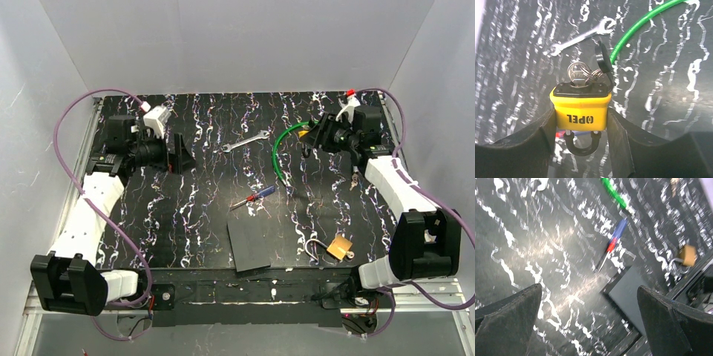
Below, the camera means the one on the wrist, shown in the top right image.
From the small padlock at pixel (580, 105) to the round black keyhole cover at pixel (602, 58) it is 4.0 centimetres.
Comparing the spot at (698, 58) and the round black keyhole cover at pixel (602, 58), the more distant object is the spot at (698, 58).
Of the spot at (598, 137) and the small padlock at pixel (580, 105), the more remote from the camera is the spot at (598, 137).
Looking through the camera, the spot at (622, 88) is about 32.1 centimetres away.
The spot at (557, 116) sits 13.6 centimetres from the camera.
